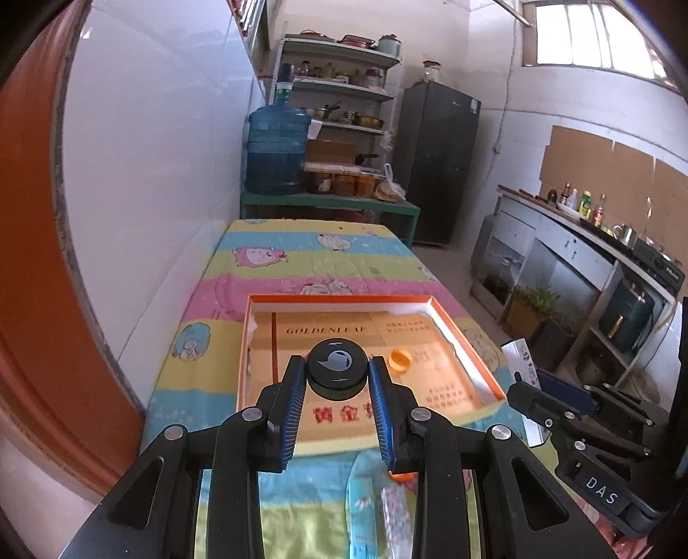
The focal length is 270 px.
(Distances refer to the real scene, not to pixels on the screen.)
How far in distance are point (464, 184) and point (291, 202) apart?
5.864 ft

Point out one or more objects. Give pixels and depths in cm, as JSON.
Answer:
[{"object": "black round cap", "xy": [338, 369], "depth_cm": 11.7}, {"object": "shallow orange-rimmed box", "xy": [447, 318], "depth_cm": 39.4}, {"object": "light blue packet", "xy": [361, 503], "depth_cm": 17.4}, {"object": "orange cap", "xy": [399, 359], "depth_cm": 32.9}, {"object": "white tiled wall", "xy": [150, 171], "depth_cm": 22.1}]

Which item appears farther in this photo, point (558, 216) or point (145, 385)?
point (558, 216)

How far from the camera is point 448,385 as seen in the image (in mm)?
312

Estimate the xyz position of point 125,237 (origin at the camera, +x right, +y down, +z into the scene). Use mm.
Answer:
(-206, -55, 190)

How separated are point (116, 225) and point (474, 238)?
2507 mm

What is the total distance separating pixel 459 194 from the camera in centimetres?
211.8

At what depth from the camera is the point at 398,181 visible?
211.2 centimetres

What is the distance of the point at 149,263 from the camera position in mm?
250

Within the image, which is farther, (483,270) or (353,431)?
(483,270)

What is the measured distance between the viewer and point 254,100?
942 mm

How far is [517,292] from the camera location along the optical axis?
1243 mm

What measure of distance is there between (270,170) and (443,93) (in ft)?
5.45

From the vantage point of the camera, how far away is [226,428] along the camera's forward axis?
68 millimetres

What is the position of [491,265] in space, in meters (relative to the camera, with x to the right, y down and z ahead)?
(0.984, -0.189, 1.511)

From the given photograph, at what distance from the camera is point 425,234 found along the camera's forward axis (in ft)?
7.47

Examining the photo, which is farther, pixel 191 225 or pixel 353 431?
pixel 191 225

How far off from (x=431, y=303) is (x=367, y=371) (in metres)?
0.35
